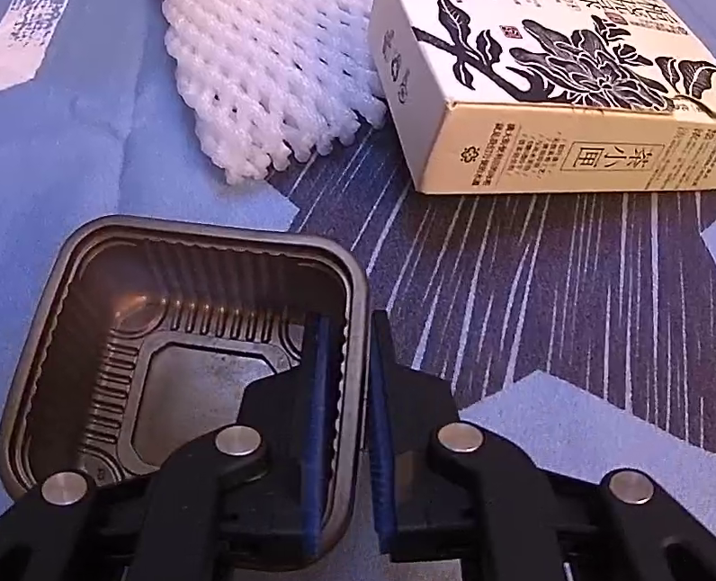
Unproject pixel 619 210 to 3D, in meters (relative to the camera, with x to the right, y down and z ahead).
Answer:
(0.080, -0.022, 0.154)

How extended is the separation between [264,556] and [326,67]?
0.466 feet

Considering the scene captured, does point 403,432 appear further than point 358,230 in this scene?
No

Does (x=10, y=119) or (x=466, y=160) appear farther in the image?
(x=10, y=119)

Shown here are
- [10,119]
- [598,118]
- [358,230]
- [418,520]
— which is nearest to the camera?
[418,520]

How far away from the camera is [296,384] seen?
0.095m

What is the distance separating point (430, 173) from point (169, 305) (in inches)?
2.83

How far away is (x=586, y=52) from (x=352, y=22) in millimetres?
86

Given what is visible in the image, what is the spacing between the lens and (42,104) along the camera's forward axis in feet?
0.583

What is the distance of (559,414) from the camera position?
0.409 feet

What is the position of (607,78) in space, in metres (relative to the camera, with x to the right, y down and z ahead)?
(0.067, -0.054, 0.129)

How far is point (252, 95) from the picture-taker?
155mm

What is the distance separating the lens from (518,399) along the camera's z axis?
0.127 metres

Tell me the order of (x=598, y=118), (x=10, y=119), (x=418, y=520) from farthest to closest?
1. (x=10, y=119)
2. (x=598, y=118)
3. (x=418, y=520)

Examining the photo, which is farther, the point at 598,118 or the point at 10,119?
the point at 10,119

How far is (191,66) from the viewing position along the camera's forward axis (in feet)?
0.532

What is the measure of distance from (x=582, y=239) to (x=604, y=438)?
58 mm

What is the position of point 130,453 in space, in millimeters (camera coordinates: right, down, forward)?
(-51, 39, 116)

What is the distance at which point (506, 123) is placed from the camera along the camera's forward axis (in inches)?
4.73

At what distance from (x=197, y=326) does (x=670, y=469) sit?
0.122 m

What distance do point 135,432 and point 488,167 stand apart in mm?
105

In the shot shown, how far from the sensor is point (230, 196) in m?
0.155

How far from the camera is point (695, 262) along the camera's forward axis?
0.476ft
